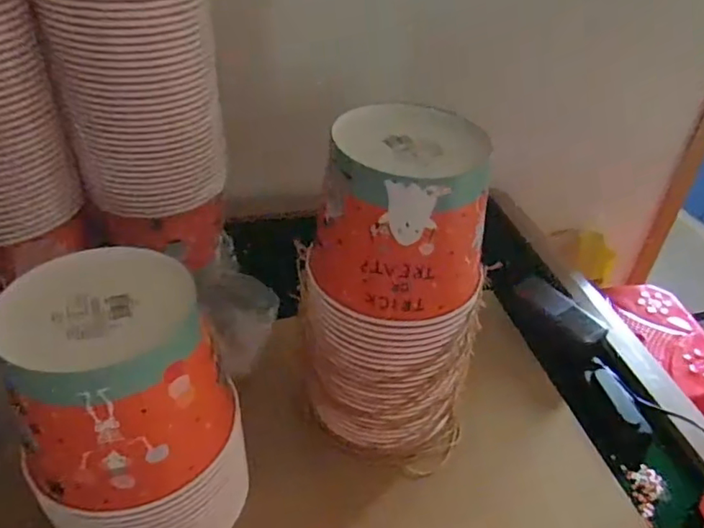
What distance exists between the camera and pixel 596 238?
1.26m

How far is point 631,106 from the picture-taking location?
1200 millimetres

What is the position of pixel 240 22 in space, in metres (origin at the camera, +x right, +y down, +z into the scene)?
(-0.245, -0.538, 1.314)

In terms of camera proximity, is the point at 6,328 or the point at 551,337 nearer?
the point at 6,328

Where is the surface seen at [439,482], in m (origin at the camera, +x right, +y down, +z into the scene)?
(0.091, 0.227, 0.575)

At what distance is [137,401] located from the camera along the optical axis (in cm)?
38.4

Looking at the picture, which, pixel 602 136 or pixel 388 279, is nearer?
pixel 388 279

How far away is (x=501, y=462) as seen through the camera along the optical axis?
603 millimetres

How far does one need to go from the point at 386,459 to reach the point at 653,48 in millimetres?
999

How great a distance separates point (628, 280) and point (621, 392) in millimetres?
839

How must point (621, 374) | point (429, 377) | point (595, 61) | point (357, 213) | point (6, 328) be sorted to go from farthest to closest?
point (595, 61) > point (621, 374) > point (429, 377) > point (357, 213) > point (6, 328)

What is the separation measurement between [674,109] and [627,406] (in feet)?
2.67

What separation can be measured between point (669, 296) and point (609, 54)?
532 mm

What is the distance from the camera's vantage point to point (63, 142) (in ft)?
2.10

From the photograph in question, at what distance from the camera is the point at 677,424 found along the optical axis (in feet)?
2.01

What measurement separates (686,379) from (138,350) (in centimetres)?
89.9

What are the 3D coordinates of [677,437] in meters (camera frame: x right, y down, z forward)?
(0.361, 0.193, 0.596)

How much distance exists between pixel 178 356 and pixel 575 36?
46.30 inches

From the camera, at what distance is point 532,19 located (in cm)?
128.3

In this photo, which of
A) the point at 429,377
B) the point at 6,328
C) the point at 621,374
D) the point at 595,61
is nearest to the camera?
the point at 6,328

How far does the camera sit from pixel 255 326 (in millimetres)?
699

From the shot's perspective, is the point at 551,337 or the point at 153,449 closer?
the point at 153,449

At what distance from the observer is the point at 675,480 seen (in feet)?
1.82
